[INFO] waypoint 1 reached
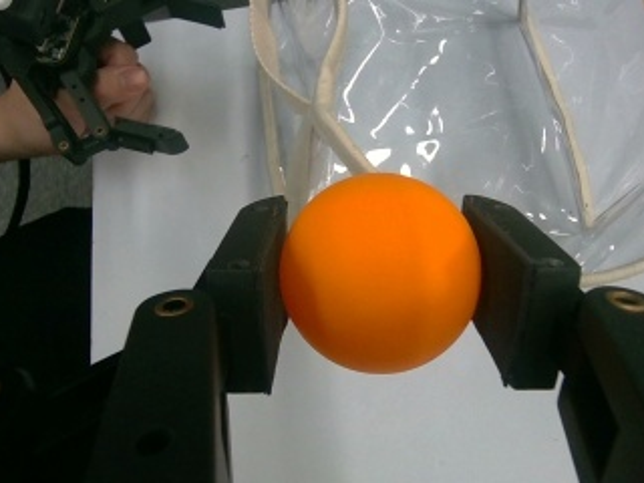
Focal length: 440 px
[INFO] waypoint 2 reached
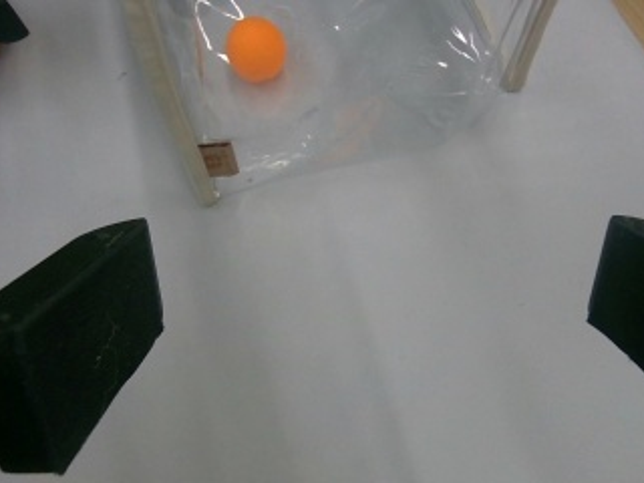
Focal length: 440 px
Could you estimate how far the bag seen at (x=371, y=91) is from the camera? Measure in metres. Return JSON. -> {"value_m": 0.307}
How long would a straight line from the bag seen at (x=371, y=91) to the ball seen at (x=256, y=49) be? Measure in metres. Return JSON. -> {"value_m": 0.082}
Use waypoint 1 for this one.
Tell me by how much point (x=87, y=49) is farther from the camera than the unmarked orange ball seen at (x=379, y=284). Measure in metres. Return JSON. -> {"value_m": 0.203}
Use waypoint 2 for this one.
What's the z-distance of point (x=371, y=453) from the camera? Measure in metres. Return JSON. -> {"value_m": 0.240}
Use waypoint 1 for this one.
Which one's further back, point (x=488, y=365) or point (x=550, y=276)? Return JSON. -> {"value": "point (x=488, y=365)"}
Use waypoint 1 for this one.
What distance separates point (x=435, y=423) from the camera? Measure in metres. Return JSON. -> {"value_m": 0.301}
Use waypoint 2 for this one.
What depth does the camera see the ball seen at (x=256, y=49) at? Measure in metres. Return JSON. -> {"value_m": 0.290}
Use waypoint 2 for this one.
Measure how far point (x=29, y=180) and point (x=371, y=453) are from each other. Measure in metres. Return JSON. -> {"value_m": 0.282}
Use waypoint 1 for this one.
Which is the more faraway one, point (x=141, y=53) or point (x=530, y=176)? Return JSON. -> {"value": "point (x=141, y=53)"}
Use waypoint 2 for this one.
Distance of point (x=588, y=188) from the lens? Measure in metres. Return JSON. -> {"value_m": 0.276}
